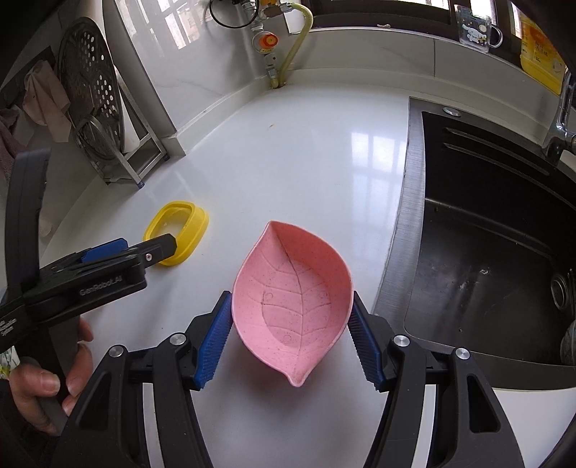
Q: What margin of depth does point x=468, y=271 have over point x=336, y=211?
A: 121 mm
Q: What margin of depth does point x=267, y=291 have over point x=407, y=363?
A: 72 mm
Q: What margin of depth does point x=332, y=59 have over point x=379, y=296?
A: 218 mm
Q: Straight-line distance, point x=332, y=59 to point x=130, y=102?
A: 414 mm
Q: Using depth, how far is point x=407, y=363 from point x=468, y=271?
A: 380 mm
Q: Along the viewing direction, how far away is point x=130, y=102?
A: 228 mm
